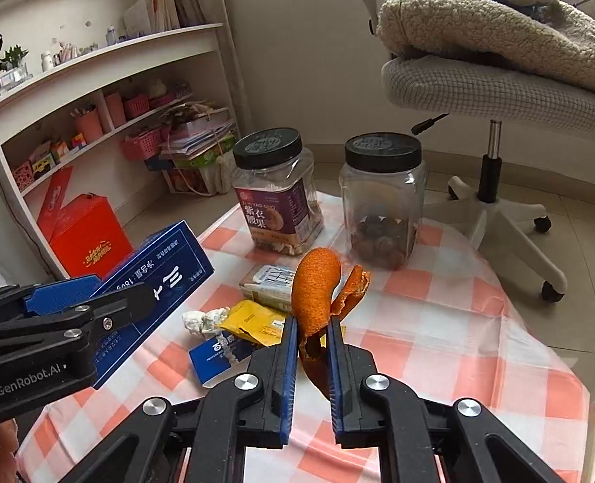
From the look of it, the drink carton at [273, 282] is 349 mm from the camera.
Measured in 3D, the distance from the spot at [528, 121] to the orange peel at [316, 297] is 391 mm.
The estimated depth of the spot at [299, 215] from the camera is 404 mm.
The segment joining the checked tablecloth at [434, 323] and the yellow packet at [256, 323] has a length of 199 mm.
From the viewpoint of this photo, the checked tablecloth at [434, 323] is 299 mm away.
Relative to the camera, the spot at [282, 94] sits at a depth of 1218 mm.
Measured from the camera, the orange peel at [316, 297] is 120 mm away.
Out of the crumpled tissue at [201, 321] and the spot at [407, 113], the one further from the camera is the spot at [407, 113].
